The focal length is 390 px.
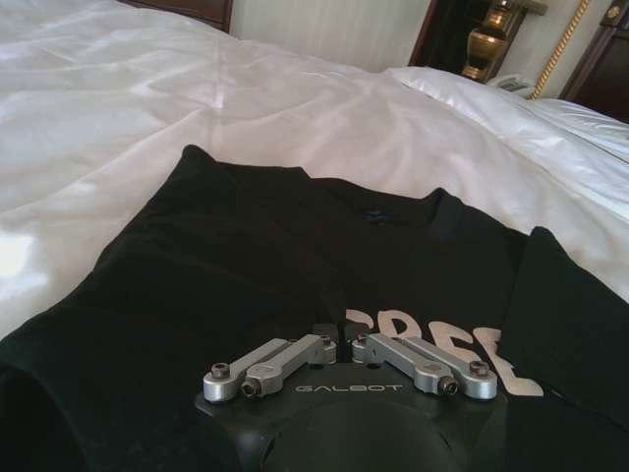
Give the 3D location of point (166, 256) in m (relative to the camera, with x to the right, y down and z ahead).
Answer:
(-0.087, 0.009, 0.224)

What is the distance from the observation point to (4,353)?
0.453 feet

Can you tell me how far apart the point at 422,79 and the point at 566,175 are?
27.36 inches

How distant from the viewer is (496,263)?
37.6 cm

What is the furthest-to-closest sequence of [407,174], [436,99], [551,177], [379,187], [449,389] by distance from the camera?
[436,99]
[551,177]
[407,174]
[379,187]
[449,389]

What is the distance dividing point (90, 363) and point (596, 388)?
0.296 meters

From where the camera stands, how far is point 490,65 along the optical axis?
2184mm

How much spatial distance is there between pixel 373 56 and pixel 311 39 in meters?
0.566

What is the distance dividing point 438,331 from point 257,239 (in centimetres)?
14.5

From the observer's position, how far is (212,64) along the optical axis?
727mm

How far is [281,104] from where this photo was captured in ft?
2.112

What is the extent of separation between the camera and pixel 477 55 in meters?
2.158

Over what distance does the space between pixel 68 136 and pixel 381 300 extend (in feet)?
1.053

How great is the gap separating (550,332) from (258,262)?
0.740ft

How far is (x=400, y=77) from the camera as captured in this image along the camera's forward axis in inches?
54.72

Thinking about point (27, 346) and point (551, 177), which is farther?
point (551, 177)

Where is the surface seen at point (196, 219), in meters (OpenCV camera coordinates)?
(-0.086, -0.015, 0.275)

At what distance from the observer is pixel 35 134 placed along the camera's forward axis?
0.342 m

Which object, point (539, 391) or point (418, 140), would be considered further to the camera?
point (418, 140)

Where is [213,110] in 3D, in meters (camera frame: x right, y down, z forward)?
(-0.138, -0.176, 0.521)

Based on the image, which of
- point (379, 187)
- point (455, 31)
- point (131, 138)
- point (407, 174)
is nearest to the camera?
point (131, 138)

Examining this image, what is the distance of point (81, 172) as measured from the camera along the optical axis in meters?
0.318
